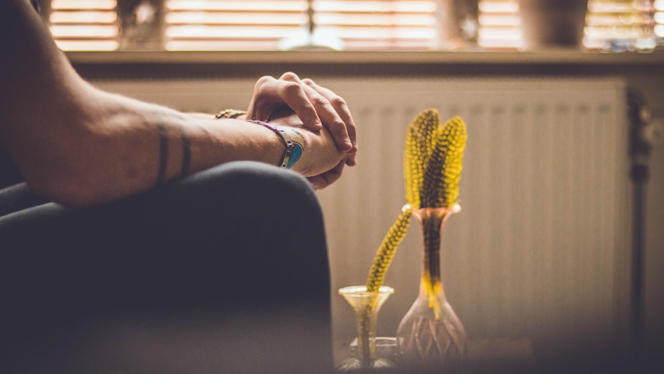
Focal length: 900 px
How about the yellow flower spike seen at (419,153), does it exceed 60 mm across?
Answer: nope
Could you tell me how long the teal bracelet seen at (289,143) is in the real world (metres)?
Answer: About 0.067 m, I think.
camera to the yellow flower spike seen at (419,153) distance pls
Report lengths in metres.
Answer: Around 1.151 m.
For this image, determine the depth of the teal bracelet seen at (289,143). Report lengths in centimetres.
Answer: Approximately 103.0 cm.
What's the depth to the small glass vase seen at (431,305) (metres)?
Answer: About 1.109 m from the camera.
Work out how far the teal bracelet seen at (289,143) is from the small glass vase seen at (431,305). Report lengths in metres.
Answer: About 0.271 m.
